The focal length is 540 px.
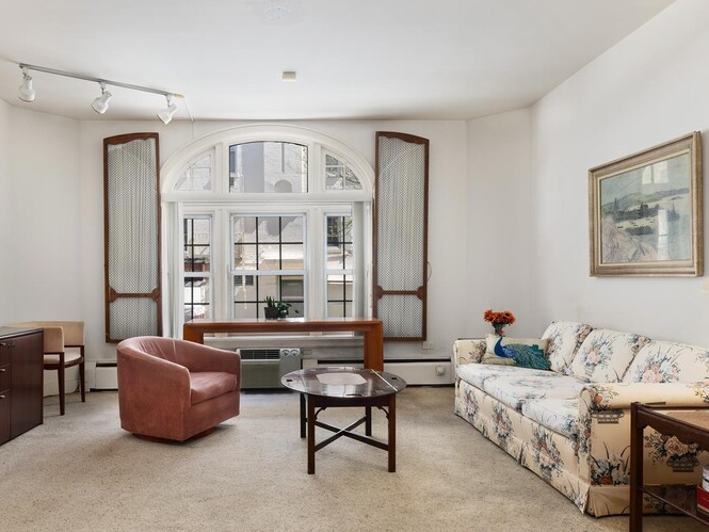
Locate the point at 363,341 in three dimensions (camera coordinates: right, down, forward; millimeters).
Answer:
(78, 830, 5914)

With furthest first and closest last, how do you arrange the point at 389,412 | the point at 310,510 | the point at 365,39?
the point at 365,39
the point at 389,412
the point at 310,510

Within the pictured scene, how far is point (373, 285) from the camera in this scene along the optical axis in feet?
19.6

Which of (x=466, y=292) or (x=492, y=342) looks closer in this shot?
(x=492, y=342)

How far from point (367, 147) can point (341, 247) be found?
115cm

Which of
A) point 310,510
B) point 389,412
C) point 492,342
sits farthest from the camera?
point 492,342

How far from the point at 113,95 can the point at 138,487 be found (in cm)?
361

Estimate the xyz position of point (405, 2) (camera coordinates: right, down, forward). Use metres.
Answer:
(0.31, -1.64, 3.48)

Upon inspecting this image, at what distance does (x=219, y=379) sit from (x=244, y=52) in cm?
254

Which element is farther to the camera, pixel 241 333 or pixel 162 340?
pixel 241 333

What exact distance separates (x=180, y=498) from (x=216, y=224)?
366 centimetres

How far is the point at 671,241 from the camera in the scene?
369 centimetres

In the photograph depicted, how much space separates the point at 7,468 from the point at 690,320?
437 centimetres

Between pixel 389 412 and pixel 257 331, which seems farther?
pixel 257 331

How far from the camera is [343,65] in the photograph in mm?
4476

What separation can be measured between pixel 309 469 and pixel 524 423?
1370 millimetres

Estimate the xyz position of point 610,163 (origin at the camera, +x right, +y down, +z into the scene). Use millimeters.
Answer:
(1899, -760, 4296)

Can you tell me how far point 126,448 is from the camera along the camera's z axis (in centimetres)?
369

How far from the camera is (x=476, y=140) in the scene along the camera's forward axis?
6.12 metres

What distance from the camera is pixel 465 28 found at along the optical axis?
12.7 ft

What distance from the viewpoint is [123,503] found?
277 centimetres

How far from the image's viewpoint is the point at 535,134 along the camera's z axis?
5.71 meters

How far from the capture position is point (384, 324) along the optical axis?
5993 mm
